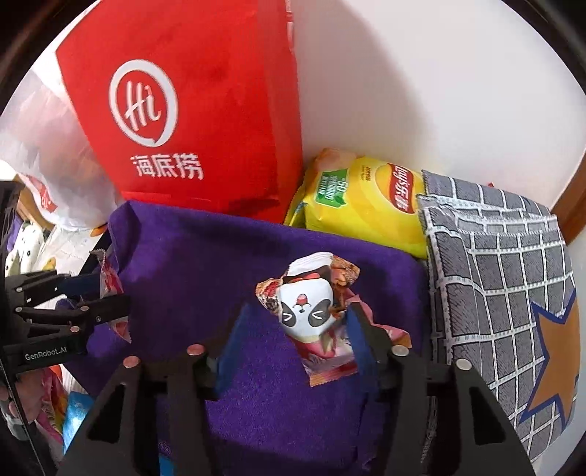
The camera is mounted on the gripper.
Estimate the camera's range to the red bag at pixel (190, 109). 12.0 cm
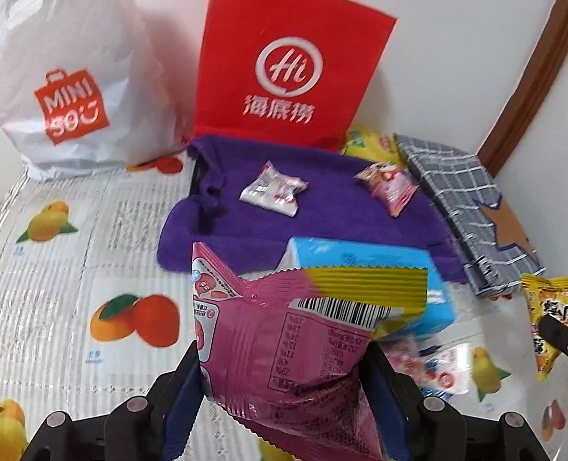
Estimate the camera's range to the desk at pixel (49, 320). 19.4 cm
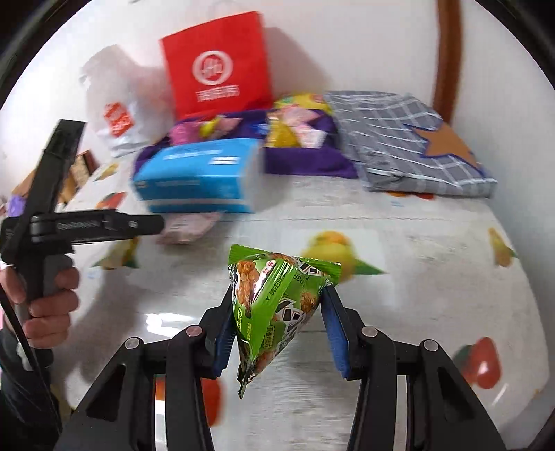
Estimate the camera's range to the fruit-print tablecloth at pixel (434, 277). 16.2 cm
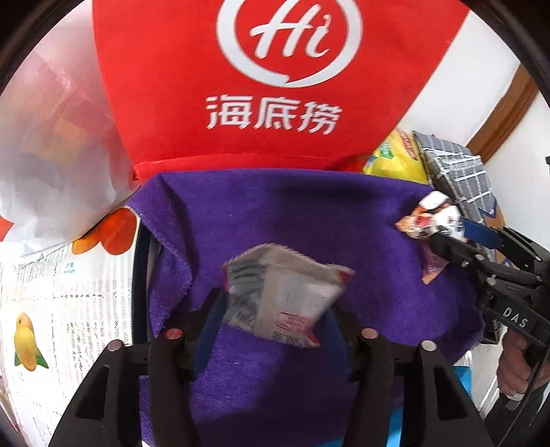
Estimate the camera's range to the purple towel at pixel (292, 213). 18.9 cm
